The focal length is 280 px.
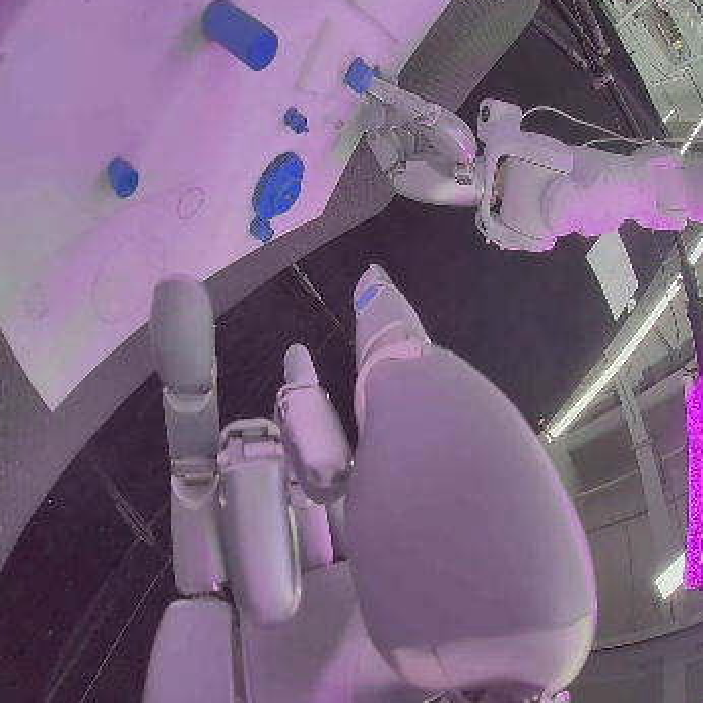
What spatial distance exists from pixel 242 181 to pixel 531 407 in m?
1.181

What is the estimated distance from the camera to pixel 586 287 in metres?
0.855

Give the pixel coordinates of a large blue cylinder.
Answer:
(236, 29)

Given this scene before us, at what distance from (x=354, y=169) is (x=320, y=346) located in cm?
64.1

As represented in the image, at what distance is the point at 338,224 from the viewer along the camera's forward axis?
21.87 inches

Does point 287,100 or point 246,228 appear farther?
point 246,228

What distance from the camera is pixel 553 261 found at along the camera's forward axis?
873mm

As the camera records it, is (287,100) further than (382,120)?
No

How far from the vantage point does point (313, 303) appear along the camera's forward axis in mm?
1033

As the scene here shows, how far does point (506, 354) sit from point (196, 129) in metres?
1.100

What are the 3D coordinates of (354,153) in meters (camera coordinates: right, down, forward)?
(0.000, -0.230, 0.365)

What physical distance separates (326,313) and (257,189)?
2.620 feet

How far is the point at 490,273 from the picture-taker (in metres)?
0.913

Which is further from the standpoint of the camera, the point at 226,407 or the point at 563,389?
the point at 563,389

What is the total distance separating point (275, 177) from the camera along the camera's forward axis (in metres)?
0.239

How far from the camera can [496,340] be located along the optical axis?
0.972m

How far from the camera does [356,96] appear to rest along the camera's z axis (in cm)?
25.5

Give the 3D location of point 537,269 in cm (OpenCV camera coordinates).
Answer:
(70.5, -27.6, 89.4)

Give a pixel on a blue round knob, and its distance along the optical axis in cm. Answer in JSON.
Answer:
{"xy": [277, 183], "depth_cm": 24.4}
